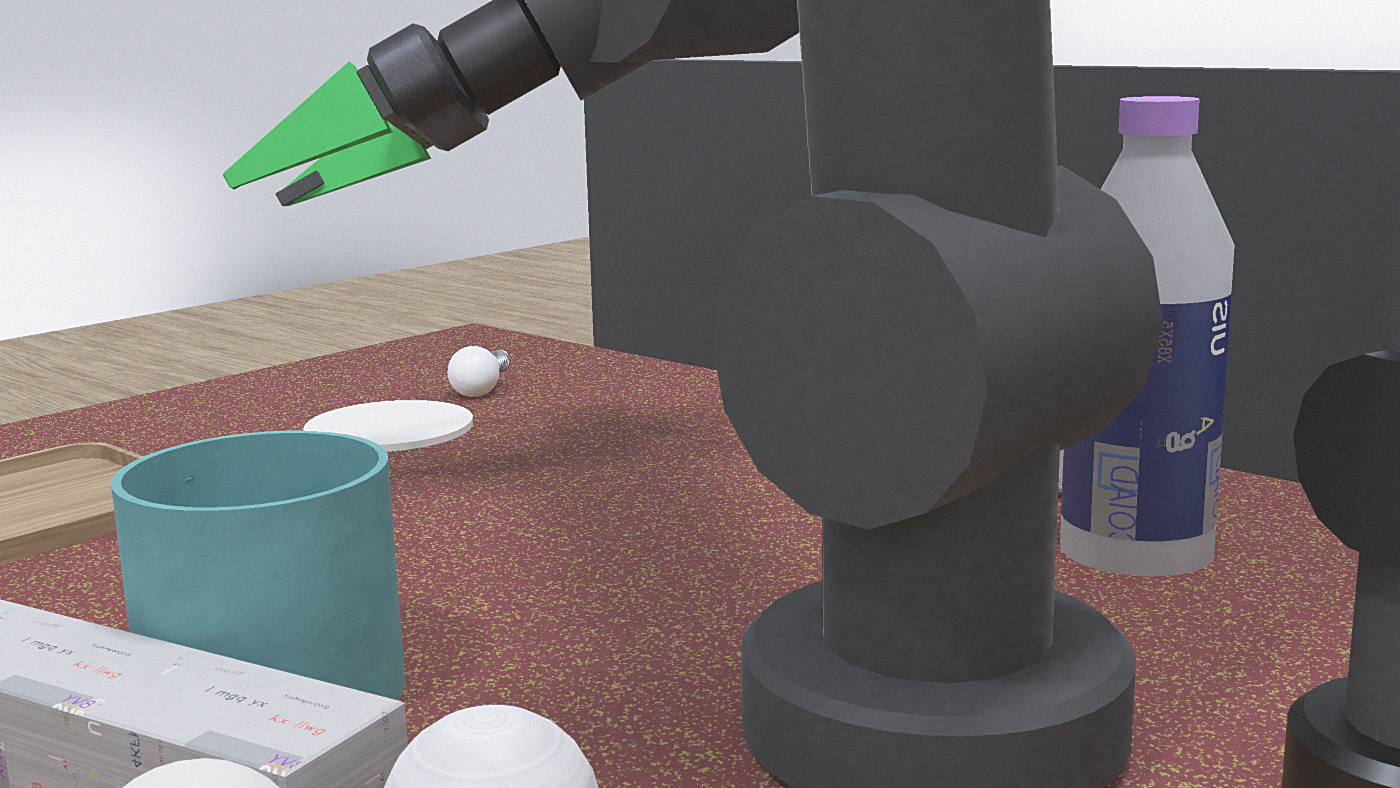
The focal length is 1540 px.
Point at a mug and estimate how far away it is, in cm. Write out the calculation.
Pixel: (268, 557)
Endpoints: (123, 581), (395, 560)
Span in pixels = √((395 - 123)² + (581 - 560)²) = 273 px
Actual span ≈ 8.6 cm
Distance from the camera = focal length × actual span / span in pixels = 1540 × 8.6 / 273 = 48.5 cm
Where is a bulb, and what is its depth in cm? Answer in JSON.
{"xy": [476, 370], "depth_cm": 91.0}
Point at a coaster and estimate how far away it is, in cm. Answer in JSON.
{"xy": [397, 423], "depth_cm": 85.8}
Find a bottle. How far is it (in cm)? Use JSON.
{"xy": [1175, 423], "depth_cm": 60.7}
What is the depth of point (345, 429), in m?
0.848
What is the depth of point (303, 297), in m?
5.395
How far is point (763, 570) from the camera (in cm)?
63.8
